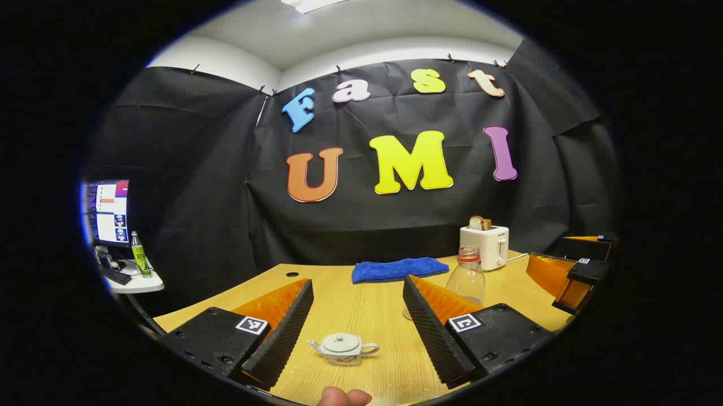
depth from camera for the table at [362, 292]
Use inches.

About 18.8 inches

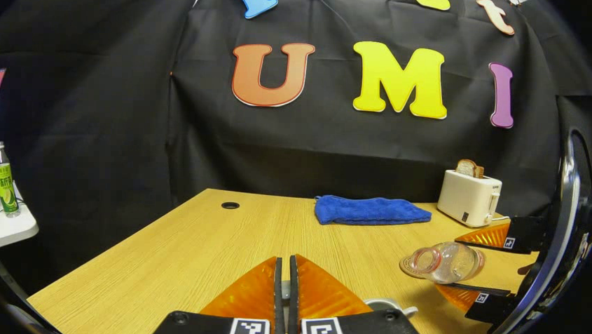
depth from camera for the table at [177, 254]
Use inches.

About 12.5 inches

